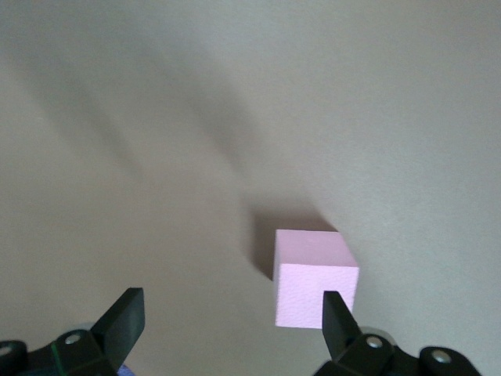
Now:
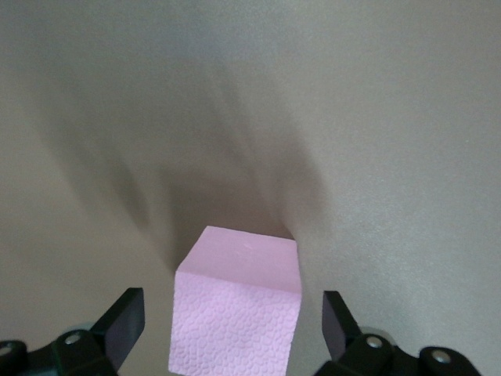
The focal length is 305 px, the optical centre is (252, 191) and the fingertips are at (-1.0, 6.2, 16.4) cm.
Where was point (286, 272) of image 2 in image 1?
[344, 255]
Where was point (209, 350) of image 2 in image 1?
[302, 309]
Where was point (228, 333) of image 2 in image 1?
[314, 296]
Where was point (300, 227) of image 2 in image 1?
[341, 223]
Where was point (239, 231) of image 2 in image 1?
[300, 230]
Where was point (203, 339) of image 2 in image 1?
[299, 302]
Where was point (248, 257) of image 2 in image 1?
[315, 248]
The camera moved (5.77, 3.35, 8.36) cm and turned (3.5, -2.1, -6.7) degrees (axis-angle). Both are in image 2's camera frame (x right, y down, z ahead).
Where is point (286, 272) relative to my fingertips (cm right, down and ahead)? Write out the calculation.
Match in image 1: (344, 255)
Lens distortion: small
With the camera's turn undone = (344, 255) rotated by (-3.5, 2.1, 6.7) degrees = (348, 287)
Shift in x = 348 - 286 = 62 px
Pixels from centre = 348 - 252 = 96 px
Depth = (focal length · move right - pixels from centre · move ahead) / shift = (305 · 5.77 - 96 · 8.36) / 62 = (1759.85 - 802.56) / 62 = 957.29 / 62 = 15.4 cm
Right of the camera = (x - centre x) · depth / focal length = (286 - 252) · 15.4 / 305 = 1.7 cm
Down from the camera = (y - centre y) · depth / focal length = (272 - 191) · 15.4 / 305 = 4.1 cm
Offset = (right, down, depth) - fingertips = (1.7, 4.1, 15.4) - (-1.0, 6.2, 16.4) = (2.7, -2.1, -1.0) cm
Between the fingers? no
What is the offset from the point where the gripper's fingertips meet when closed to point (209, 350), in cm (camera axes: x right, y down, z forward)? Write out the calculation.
Match in image 1: (302, 309)
Lens distortion: small
With the camera's turn undone = (302, 309) rotated by (-3.5, 2.1, 6.7) degrees = (299, 338)
Shift in x = 299 - 209 = 90 px
Pixels from centre = 299 - 252 = 47 px
Depth = (focal length · move right - pixels from centre · move ahead) / shift = (305 · 5.77 - 47 · 8.36) / 90 = (1759.85 - 392.92) / 90 = 1366.93 / 90 = 15.2 cm
Right of the camera = (x - centre x) · depth / focal length = (209 - 252) · 15.2 / 305 = -2.1 cm
Down from the camera = (y - centre y) · depth / focal length = (350 - 191) · 15.2 / 305 = 7.9 cm
Offset = (right, down, depth) - fingertips = (-2.1, 7.9, 15.2) - (-1.0, 6.2, 16.4) = (-1.1, 1.7, -1.2) cm
Between the fingers? maybe
